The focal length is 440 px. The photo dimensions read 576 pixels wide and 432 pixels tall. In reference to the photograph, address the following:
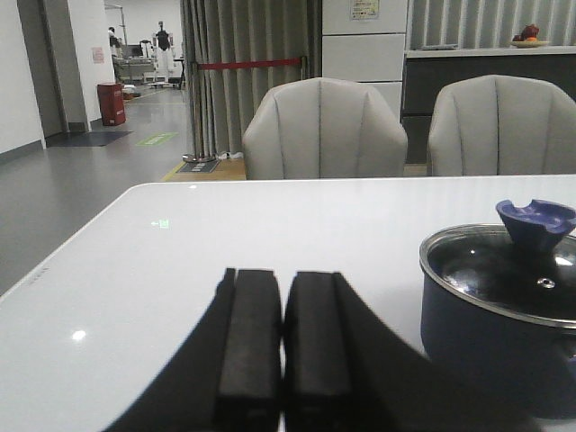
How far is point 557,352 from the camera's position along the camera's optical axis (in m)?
0.287

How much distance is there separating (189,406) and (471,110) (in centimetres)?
138.8

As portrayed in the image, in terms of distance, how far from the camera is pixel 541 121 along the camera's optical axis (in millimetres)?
1284

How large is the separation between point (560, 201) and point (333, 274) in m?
0.809

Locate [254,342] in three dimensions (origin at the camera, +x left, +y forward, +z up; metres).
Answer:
(0.007, 0.084, -0.028)

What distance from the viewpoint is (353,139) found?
1.337 metres

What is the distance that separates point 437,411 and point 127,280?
52.5 cm

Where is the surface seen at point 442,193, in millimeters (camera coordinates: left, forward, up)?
(-284, 819, 4)

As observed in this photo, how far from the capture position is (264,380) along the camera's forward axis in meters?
0.076

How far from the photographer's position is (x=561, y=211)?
35.0 cm

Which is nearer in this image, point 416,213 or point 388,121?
point 416,213

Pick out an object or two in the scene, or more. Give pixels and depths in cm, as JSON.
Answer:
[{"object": "pot", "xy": [504, 333], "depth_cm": 30.1}]

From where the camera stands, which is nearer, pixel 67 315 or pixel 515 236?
pixel 515 236

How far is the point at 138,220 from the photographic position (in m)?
0.719

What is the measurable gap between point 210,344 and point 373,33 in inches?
122.58

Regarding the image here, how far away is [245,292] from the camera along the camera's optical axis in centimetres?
9.7

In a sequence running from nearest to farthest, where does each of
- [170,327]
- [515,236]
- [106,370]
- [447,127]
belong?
[515,236], [106,370], [170,327], [447,127]

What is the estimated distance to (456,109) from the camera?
4.252 ft
